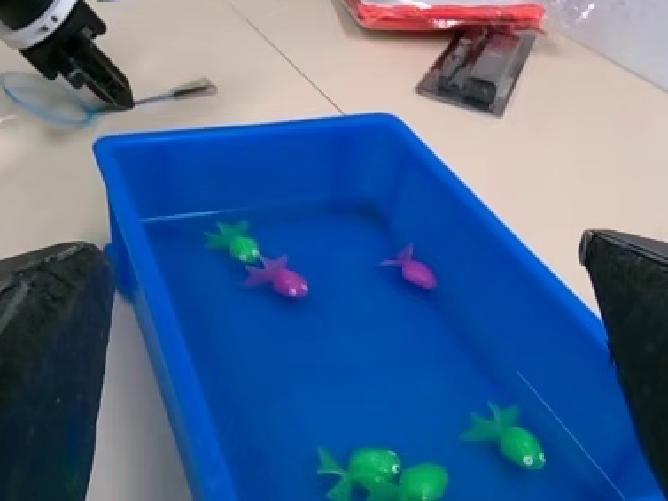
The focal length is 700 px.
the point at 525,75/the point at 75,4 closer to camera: the point at 75,4
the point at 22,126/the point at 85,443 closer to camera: the point at 85,443
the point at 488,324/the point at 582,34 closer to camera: the point at 488,324
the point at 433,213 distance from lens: 0.407 m
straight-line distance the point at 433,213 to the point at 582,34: 0.543 m
